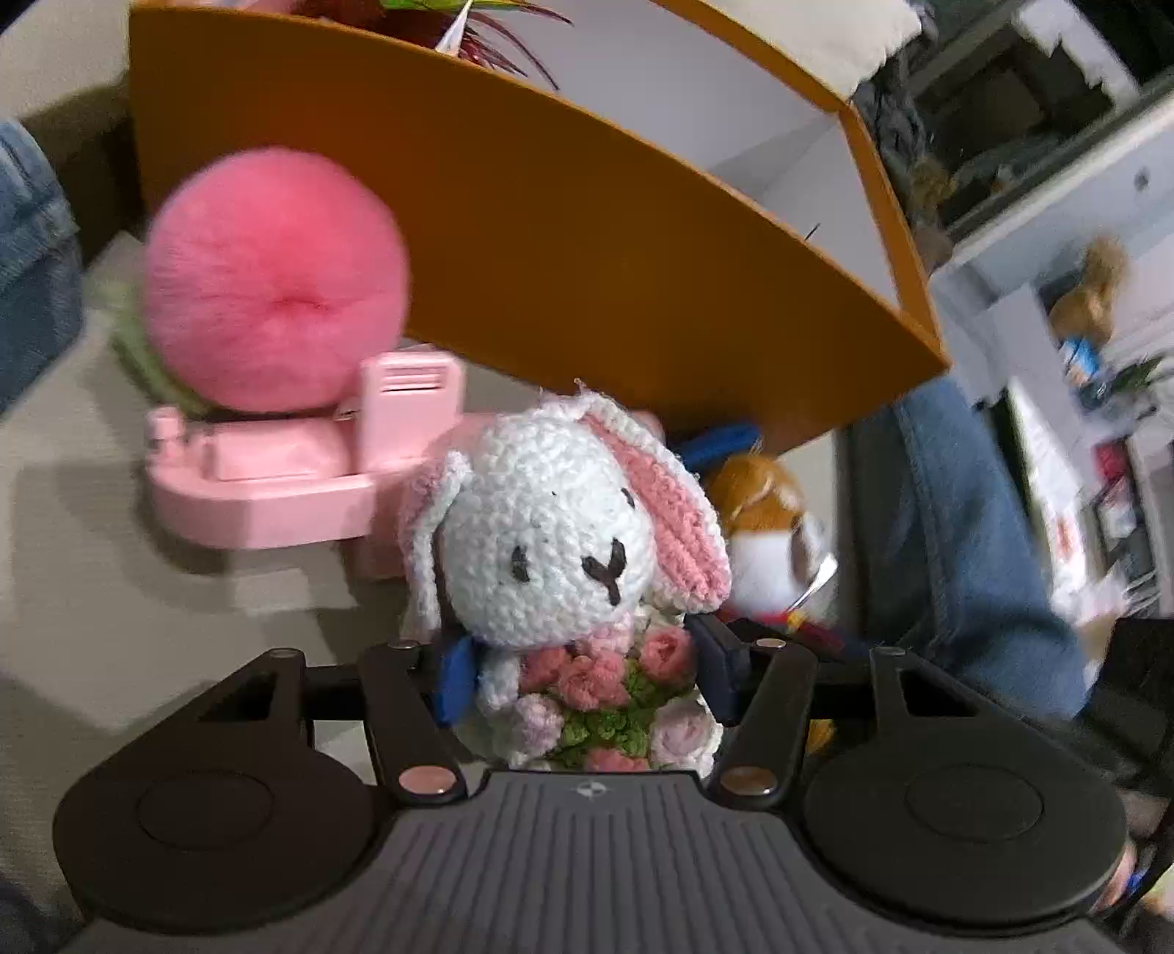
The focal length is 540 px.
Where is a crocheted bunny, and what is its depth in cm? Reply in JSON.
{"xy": [569, 518], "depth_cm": 10.9}
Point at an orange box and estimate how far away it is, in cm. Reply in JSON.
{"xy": [613, 230], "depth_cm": 13.1}
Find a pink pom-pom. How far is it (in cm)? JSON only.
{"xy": [275, 279], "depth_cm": 10.7}
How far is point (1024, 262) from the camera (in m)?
1.731
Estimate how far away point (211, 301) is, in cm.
10.1
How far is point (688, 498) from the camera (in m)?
0.131
